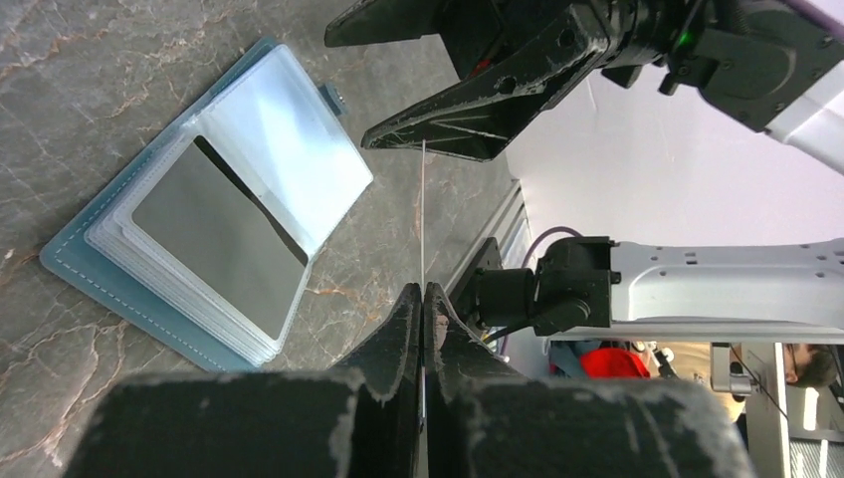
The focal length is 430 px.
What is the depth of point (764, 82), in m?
0.241
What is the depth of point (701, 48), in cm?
24.1
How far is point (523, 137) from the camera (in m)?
0.693
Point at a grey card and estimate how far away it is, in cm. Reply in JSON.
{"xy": [200, 216], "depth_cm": 17.6}
